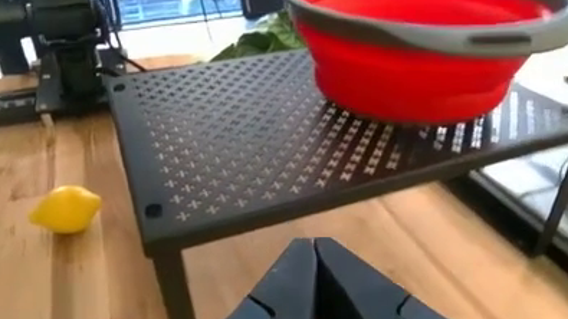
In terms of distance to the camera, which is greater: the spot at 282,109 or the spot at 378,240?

The spot at 378,240.

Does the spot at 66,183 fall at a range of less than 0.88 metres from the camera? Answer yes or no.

Yes.

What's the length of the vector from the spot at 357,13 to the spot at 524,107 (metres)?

About 0.149 metres.

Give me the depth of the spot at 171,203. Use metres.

Roughly 0.254 metres from the viewpoint.

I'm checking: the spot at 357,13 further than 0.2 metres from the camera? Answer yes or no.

Yes.

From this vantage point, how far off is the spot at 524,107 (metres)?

The spot at 524,107 sits about 0.355 metres away.

